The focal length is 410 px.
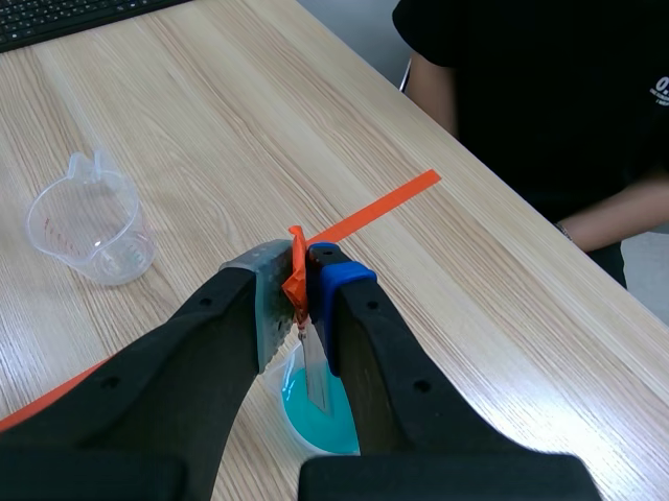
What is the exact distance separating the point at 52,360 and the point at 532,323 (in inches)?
18.73

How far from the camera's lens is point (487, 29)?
535mm

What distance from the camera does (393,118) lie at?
562mm

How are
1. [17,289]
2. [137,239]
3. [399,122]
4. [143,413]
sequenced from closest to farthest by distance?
[143,413] → [137,239] → [17,289] → [399,122]

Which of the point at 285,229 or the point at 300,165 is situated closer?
the point at 285,229

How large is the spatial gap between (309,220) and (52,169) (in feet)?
1.037

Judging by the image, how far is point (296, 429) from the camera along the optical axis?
353 millimetres

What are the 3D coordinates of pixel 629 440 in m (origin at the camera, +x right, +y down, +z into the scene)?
(0.271, 0.181, 0.378)

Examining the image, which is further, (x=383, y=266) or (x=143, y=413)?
(x=383, y=266)

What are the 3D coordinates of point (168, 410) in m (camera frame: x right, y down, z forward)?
(-0.029, 0.028, 0.069)

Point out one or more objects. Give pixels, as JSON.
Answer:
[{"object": "shirt logo", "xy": [659, 93]}]

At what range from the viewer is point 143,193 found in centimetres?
47.7

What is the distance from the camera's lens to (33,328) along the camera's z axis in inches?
15.44

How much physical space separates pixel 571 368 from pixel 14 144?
2.260ft

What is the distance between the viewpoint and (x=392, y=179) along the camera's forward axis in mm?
511

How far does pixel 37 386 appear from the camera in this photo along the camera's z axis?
36.7 cm

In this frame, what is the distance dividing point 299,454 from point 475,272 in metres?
0.259

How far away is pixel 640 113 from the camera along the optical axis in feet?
1.583
